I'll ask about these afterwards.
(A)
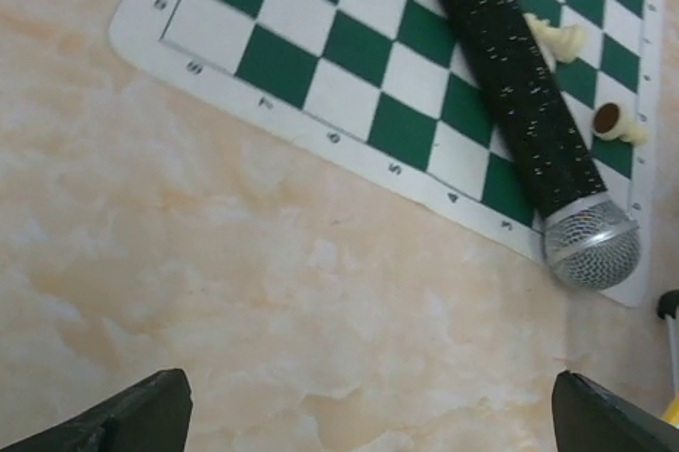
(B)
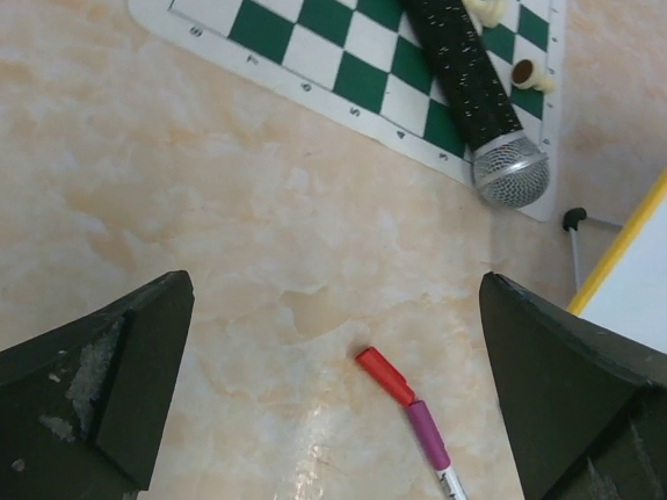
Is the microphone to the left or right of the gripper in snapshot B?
Right
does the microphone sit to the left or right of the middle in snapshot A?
Right
